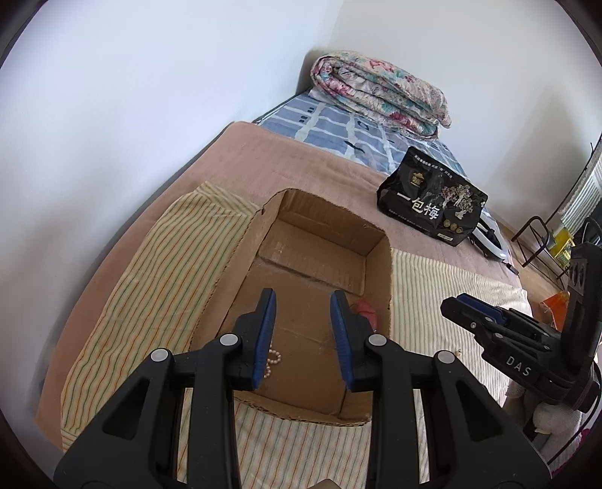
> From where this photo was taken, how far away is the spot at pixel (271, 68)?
That's 57.5 centimeters.
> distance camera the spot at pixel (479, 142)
Depth: 127.7 centimeters.
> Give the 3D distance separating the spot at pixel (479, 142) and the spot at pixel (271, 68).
approx 162.2 centimeters
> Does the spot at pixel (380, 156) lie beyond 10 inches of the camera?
yep
